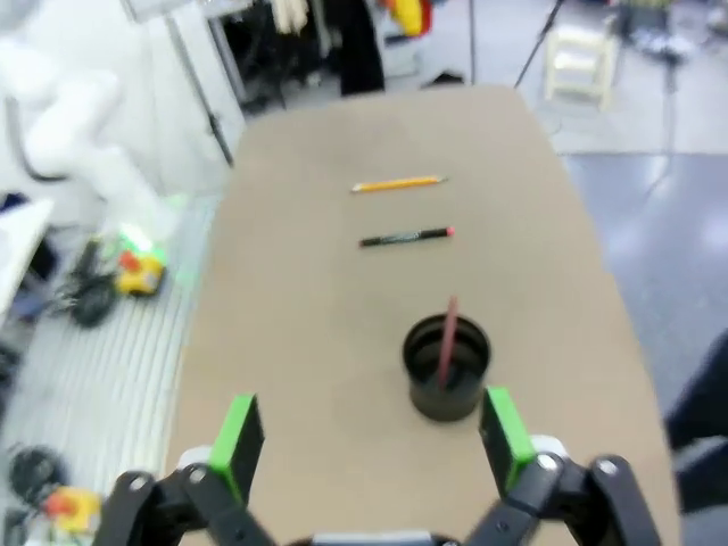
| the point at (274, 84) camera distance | 272.2 centimetres |
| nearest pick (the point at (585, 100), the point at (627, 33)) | the point at (585, 100) |
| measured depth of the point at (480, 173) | 63.9 centimetres |
